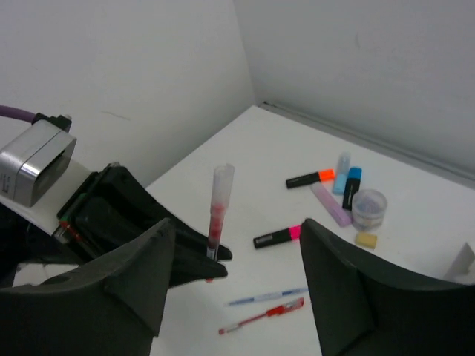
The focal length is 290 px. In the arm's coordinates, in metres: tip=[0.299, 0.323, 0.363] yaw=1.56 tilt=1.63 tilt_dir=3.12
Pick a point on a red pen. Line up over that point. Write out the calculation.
Red pen: at (295, 304)
Spot straight below the gripper: below the image
Error right in the image: about 0.005 m
Error up in the image: about 0.102 m
Image right, in the arm's axes = (cos(yaw), sin(yaw)) = (cos(1.56), sin(1.56)) = (0.011, 1.000)
Image up, in the arm's axes = (-sin(yaw), cos(yaw)) = (-1.000, 0.011)
Move = error right * image right + error up * image up = 0.005 * (0.011, 1.000) + 0.102 * (-1.000, 0.011) = (-0.102, 0.006) m
Goal = tip + move = (0.299, 0.323) + (-0.102, 0.006) = (0.197, 0.329) m
Length of the move = sqrt((-0.102)^2 + 0.006^2) = 0.102 m
Lined up already (within 0.02 m)? 0.102 >= 0.02, so no
